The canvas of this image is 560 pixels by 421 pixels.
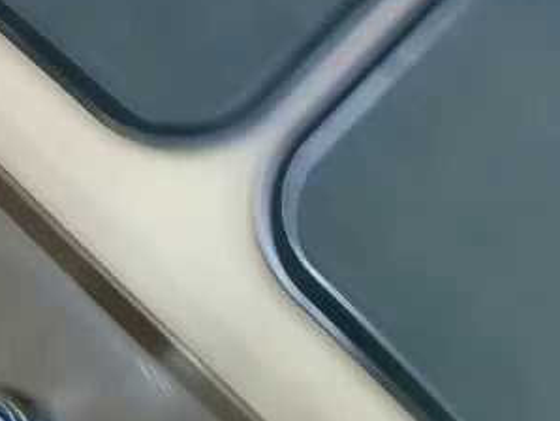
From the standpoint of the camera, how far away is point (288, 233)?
317 millimetres

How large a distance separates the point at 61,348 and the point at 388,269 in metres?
0.160

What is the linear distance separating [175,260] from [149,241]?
1.5 cm

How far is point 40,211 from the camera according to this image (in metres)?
0.312

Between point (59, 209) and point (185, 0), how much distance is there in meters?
0.121

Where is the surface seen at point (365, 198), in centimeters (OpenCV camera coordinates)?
(4.1, -0.6, 32.1)

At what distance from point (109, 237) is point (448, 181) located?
16.5 cm

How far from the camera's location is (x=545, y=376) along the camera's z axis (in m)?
0.319

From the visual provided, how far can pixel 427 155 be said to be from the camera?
0.326m

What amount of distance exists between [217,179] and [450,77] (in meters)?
0.127

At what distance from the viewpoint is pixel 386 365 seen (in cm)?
31.4

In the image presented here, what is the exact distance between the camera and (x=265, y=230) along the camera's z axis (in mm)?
317

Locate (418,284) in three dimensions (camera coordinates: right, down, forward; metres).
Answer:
(0.066, 0.034, 0.319)

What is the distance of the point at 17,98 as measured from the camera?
0.319 m

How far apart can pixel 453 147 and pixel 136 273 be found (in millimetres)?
165

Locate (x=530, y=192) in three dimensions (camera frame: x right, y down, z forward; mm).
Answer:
(126, -12, 327)

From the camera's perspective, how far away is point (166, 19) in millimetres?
325

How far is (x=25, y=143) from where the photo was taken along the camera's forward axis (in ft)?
1.039
